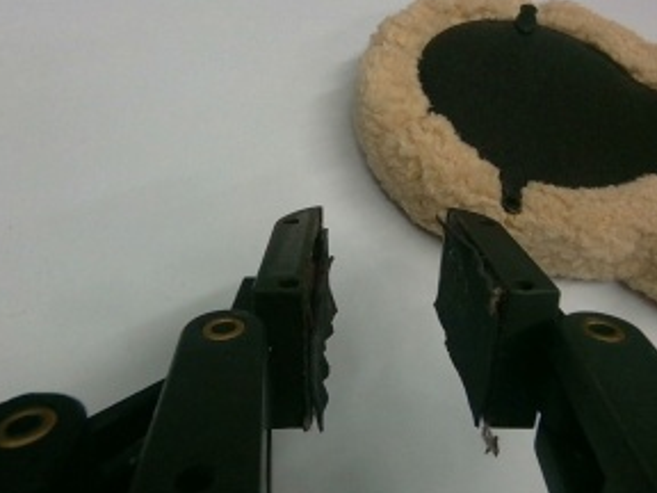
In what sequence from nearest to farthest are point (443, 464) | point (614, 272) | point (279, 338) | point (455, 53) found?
point (279, 338) → point (443, 464) → point (614, 272) → point (455, 53)

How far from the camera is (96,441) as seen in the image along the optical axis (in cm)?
6.6

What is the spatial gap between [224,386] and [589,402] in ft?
0.149

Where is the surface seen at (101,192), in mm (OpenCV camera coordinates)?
(-76, -18, 167)

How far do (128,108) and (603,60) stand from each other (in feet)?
0.609

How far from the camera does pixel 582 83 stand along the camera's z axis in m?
0.181

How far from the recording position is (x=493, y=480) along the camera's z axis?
0.129 metres

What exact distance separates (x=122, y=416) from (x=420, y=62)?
6.07 inches

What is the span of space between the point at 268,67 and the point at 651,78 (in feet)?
0.501

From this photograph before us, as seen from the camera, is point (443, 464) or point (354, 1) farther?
point (354, 1)

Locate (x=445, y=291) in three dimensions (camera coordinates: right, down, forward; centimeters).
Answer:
(2.4, 0.9, 10.1)

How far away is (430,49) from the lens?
0.182 metres

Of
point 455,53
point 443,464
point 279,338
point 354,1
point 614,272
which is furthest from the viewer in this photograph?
point 354,1

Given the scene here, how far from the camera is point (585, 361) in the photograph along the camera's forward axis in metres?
0.064

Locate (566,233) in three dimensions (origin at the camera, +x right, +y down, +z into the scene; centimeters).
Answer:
(7.0, -0.4, 14.3)

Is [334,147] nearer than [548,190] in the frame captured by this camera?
No

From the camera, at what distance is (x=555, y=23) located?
0.197 meters

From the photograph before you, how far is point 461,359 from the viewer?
0.090 metres

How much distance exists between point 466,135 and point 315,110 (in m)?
0.065

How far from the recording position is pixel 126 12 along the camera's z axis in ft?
0.730

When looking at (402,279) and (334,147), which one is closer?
(402,279)

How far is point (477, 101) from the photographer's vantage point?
17.0 centimetres

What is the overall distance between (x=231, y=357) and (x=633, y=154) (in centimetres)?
15.8
